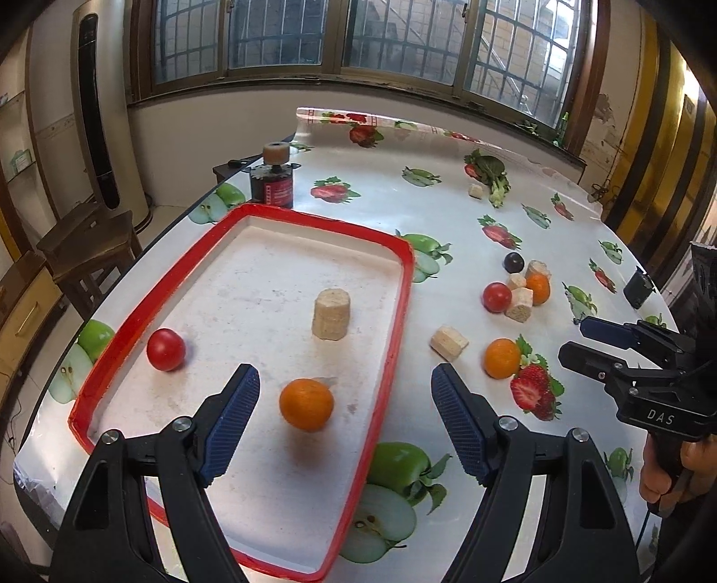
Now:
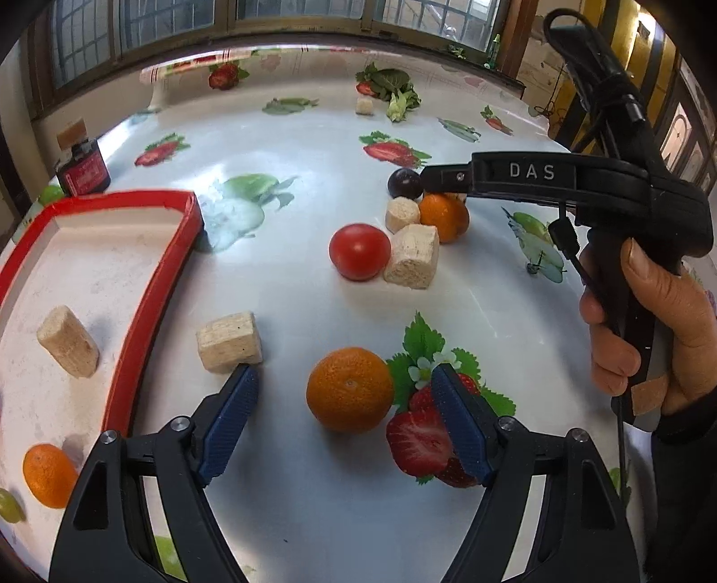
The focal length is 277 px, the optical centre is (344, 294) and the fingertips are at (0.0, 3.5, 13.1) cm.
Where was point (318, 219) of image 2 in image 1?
[469, 274]
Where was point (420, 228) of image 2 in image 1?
[526, 290]
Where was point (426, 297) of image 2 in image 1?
[523, 326]
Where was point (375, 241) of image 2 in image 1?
[507, 293]
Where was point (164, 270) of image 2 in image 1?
[408, 287]
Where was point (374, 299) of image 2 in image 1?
[503, 324]
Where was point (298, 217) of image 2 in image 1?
[458, 271]
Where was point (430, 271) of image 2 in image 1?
[529, 313]
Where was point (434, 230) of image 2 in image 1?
[532, 292]
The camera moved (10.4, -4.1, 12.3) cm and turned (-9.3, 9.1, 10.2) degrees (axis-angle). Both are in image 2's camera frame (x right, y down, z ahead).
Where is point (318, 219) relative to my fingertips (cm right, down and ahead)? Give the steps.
Match in image 1: (469, 274)
Lens distortion: too large to triangulate
Estimated depth ~ 18.5 cm
Right of the camera ~ -1.8 cm
Down from the camera ~ -5.2 cm
Offset = (right, down, depth) - fingertips = (-1.8, -5.2, 18.5) - (0.0, 3.5, 13.1) = (-1.8, -8.7, 5.4) cm
Between the fingers? no
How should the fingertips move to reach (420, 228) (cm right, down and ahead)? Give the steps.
Match in image 1: (526, 290)
Lens distortion: too large to triangulate
Estimated depth ~ 14.9 cm
Right of the camera ~ 4.3 cm
Down from the camera ~ -3.7 cm
Offset = (right, down, depth) - fingertips = (4.3, -3.7, 14.9) - (0.0, 3.5, 13.1) = (4.3, -7.2, 1.8) cm
Between the fingers? no
